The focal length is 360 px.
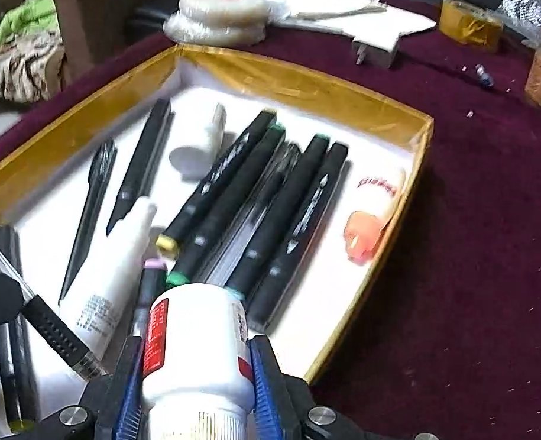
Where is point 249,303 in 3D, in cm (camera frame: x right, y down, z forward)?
(-0.9, 4.0, 17.0)

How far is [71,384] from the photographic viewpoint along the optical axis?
145 mm

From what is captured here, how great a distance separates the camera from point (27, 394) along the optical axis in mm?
130

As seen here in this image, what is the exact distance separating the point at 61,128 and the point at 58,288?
122 mm

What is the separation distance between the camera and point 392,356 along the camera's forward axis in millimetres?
167

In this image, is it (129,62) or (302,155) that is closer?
(302,155)

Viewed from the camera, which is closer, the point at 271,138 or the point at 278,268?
the point at 278,268

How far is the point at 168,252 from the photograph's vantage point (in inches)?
7.47

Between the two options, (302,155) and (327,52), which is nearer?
(302,155)

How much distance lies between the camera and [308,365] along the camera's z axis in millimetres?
161

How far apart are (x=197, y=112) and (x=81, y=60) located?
1.270 meters

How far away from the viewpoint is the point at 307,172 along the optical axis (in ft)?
0.736

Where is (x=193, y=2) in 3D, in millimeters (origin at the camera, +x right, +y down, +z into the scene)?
(-76, -261, 370)

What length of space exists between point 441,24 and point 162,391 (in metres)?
0.620

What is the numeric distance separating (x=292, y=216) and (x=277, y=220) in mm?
11

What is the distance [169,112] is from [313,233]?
0.536ft

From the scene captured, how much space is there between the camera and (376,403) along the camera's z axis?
15.2cm

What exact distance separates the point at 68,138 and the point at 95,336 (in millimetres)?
164

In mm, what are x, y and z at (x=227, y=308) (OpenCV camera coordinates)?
(-13, 27, 110)

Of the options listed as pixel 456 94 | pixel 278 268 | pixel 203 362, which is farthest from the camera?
pixel 456 94

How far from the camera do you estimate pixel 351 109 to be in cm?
25.8

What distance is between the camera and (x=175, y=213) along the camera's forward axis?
0.217 meters

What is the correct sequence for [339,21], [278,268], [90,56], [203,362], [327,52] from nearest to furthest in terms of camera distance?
[203,362] < [278,268] < [327,52] < [339,21] < [90,56]
